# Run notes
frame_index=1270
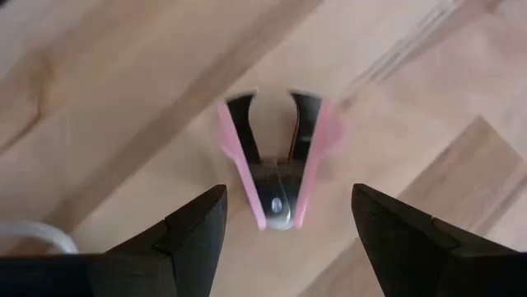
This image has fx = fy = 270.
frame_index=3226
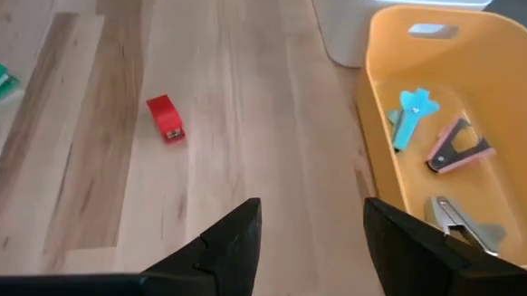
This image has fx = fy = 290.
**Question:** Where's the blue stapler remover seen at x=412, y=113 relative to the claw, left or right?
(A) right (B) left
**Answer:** (A)

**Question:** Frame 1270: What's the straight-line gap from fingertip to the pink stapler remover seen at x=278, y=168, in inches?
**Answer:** 0.5 in.

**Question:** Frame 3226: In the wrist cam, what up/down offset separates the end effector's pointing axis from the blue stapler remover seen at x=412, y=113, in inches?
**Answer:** 0.2 in up.

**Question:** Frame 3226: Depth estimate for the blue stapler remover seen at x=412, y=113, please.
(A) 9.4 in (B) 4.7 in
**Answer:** (A)

